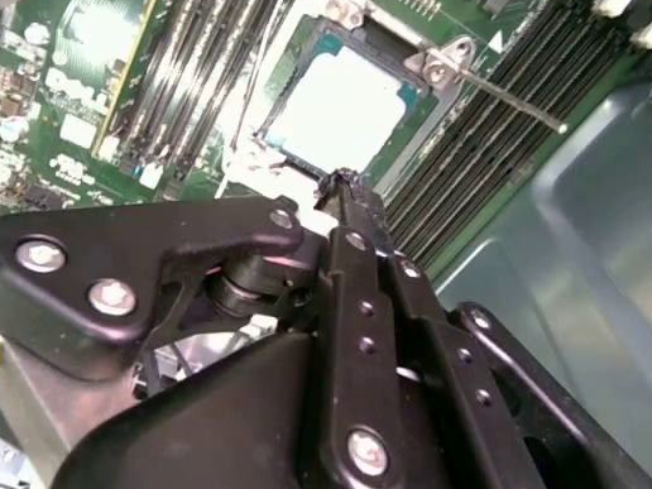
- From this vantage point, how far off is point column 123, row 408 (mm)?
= 69
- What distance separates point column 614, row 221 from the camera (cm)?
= 18.2
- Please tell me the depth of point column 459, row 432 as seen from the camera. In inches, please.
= 3.1
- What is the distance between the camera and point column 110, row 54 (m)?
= 0.201
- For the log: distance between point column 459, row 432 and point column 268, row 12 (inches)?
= 6.6
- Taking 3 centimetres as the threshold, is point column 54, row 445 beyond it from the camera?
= Yes
